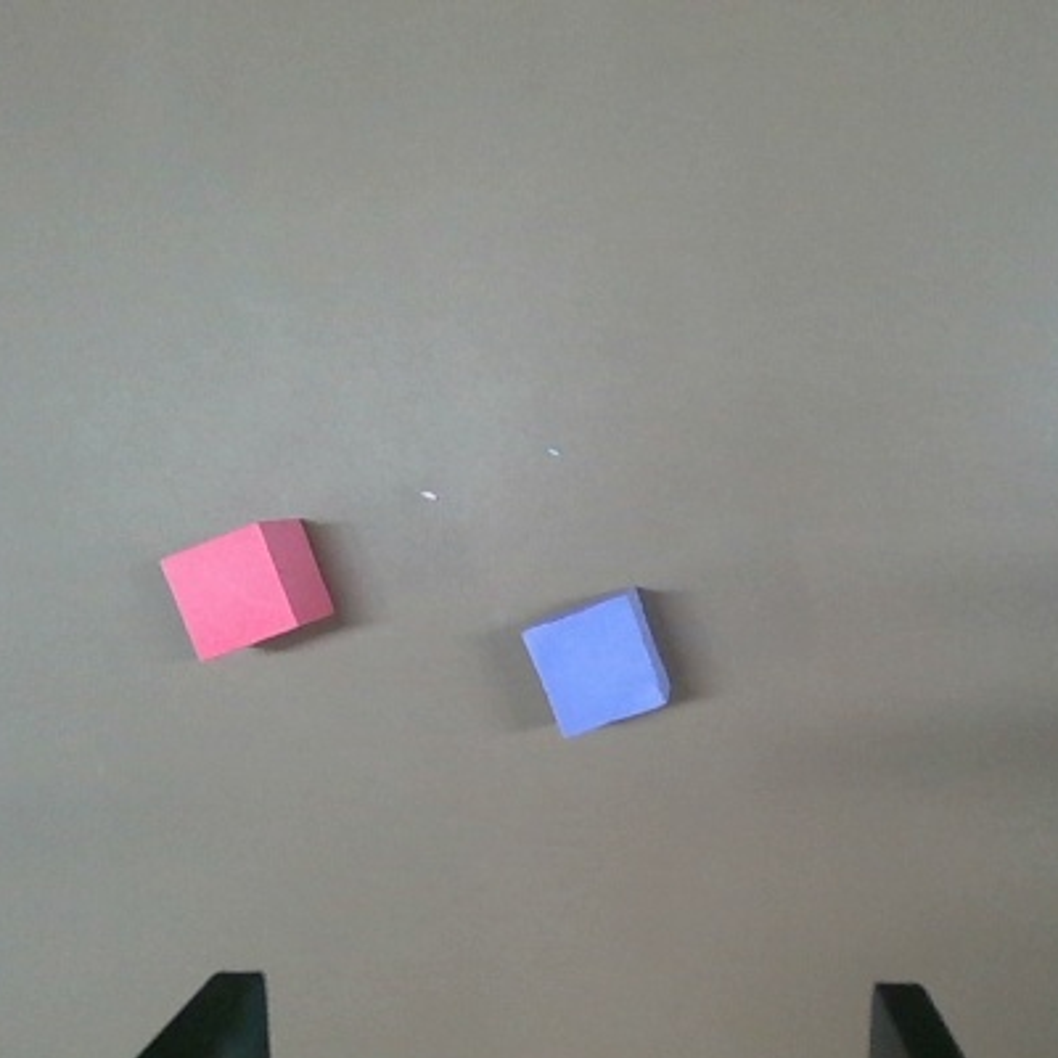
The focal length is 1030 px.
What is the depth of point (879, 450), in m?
0.574
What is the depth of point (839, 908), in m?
0.612
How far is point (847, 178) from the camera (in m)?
0.555
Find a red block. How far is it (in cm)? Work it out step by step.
Position in the image: (247, 585)
Endpoints: (181, 612), (317, 561)
Size in the image = sqrt((317 - 181)^2 + (612 - 561)^2) = 145 px
Real size ≈ 7.9 cm
Depth = focal length * real size / size in the image = 1030 * 7.9 / 145 = 56.1 cm
